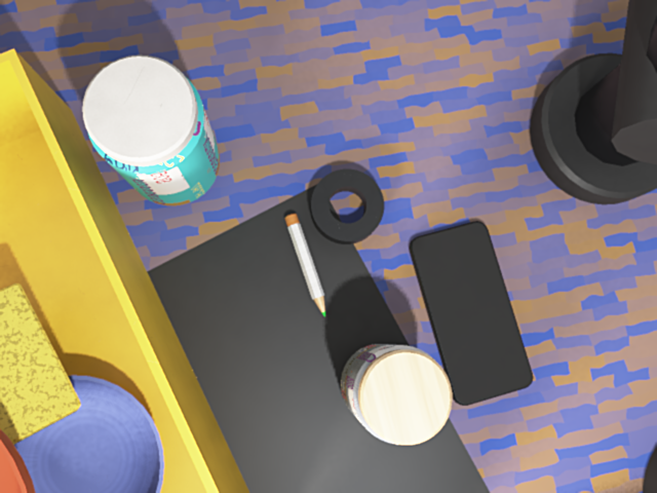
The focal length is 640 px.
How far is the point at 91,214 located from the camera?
1.414 feet

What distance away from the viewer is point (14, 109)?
49.9 cm

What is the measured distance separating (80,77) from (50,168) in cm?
8.6

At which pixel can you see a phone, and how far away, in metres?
(470, 313), 0.547 metres

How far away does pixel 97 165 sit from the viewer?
54.8 cm

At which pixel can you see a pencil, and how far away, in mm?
(306, 261), 541 mm

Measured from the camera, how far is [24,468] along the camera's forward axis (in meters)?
0.37

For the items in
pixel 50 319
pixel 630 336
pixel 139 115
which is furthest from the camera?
pixel 630 336

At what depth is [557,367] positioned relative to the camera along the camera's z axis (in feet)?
1.82

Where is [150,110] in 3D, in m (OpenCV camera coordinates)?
(-0.117, -0.090, 0.423)

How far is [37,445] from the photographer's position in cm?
50.8

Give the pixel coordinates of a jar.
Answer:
(152, 128)

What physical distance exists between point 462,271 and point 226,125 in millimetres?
242

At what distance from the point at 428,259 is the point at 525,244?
0.296 ft

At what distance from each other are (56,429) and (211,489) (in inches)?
7.00

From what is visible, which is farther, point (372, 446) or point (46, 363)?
point (372, 446)

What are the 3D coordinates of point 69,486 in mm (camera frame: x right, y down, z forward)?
(-205, 189, 507)

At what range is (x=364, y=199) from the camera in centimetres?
54.7

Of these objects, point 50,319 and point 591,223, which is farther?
point 591,223

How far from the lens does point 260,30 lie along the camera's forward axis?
1.898 ft
